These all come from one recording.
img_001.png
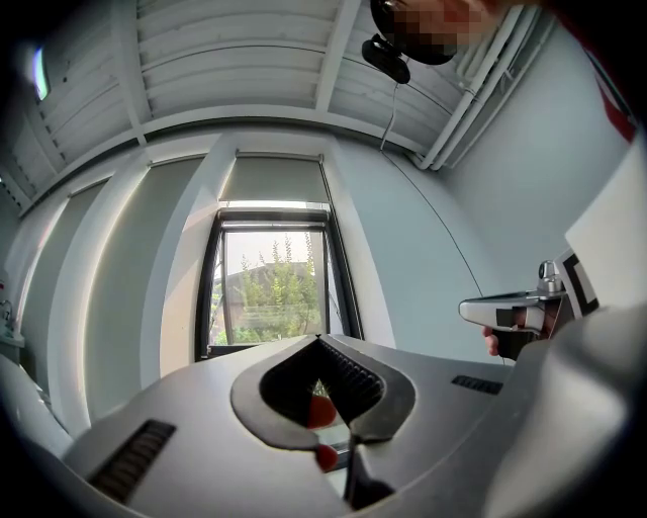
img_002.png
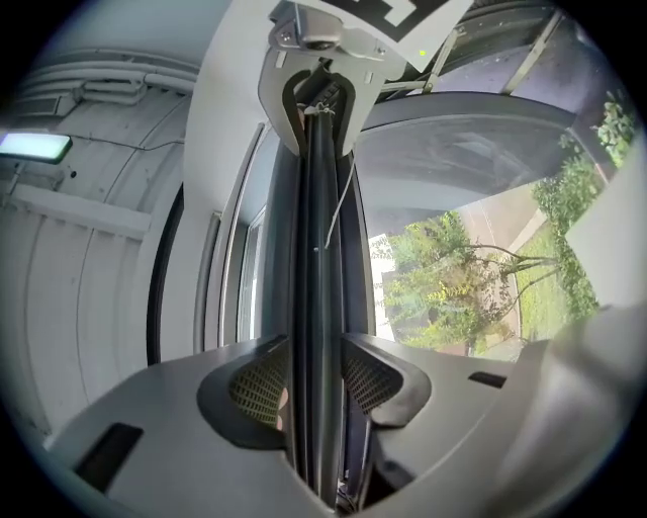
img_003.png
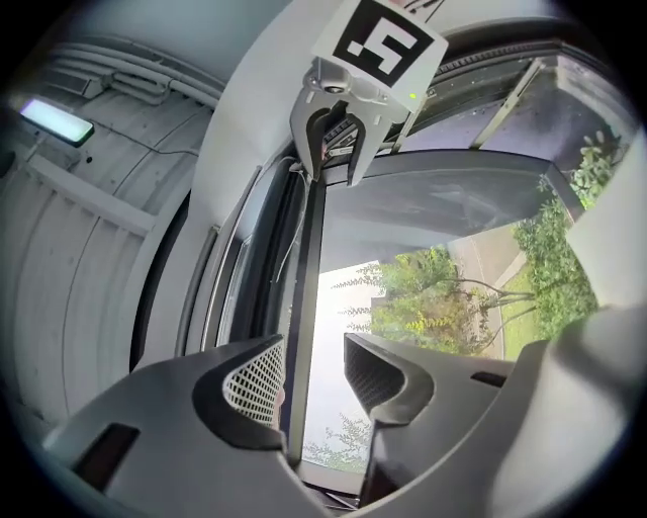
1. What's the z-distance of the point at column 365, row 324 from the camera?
Depth: 0.237 m.
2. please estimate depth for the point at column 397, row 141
Approximately 0.292 m.
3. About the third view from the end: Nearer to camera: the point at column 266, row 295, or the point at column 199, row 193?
The point at column 199, row 193, by the look of it.
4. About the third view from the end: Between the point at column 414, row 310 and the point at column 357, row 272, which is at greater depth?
Probably the point at column 357, row 272.
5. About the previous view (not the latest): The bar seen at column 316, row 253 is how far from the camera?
Estimated at 0.137 m.
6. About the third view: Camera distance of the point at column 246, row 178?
Its depth is about 0.487 m.
